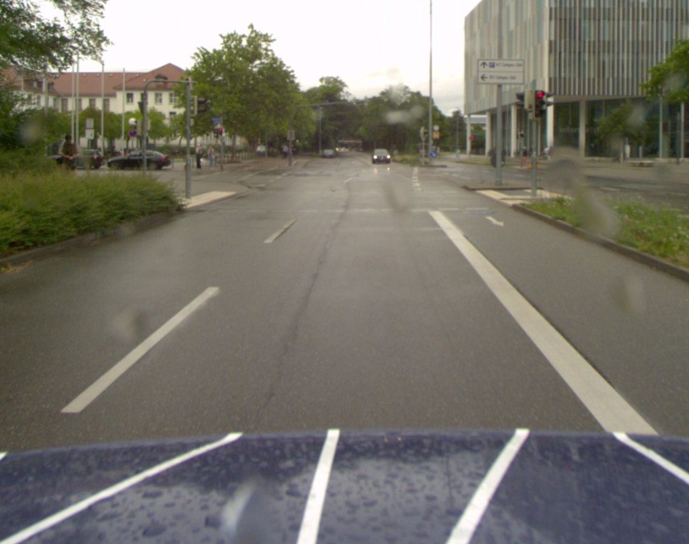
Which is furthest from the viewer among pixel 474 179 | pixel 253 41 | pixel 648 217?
pixel 253 41

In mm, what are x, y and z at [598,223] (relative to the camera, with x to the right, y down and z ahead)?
(4505, -906, 10008)

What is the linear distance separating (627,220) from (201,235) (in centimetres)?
781

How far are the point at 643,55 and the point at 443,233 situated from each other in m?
69.8

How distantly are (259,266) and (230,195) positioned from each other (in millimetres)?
12247

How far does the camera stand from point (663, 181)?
3025cm

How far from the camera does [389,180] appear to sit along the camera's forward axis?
2721cm

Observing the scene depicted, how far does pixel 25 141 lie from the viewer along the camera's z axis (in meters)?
19.6

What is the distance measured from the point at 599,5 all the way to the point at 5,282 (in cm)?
7438

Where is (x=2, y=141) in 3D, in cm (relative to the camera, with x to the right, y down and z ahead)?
(-1245, -472, 1957)

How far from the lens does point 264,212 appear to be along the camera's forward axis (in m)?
14.6

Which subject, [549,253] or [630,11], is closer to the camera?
[549,253]

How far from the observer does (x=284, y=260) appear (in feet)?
27.7

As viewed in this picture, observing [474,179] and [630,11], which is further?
[630,11]

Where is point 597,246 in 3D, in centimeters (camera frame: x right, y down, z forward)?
(388, -43, 871)

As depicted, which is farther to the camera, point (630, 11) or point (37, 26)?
point (630, 11)

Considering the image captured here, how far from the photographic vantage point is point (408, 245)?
31.8 feet

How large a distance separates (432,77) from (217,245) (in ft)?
129

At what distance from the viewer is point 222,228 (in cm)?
1190

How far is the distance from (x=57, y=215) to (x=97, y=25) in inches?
854

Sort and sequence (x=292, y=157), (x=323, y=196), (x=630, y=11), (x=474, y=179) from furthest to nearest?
(x=630, y=11) > (x=292, y=157) > (x=474, y=179) > (x=323, y=196)

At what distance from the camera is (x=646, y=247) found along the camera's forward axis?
27.0ft

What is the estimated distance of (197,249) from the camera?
9381mm
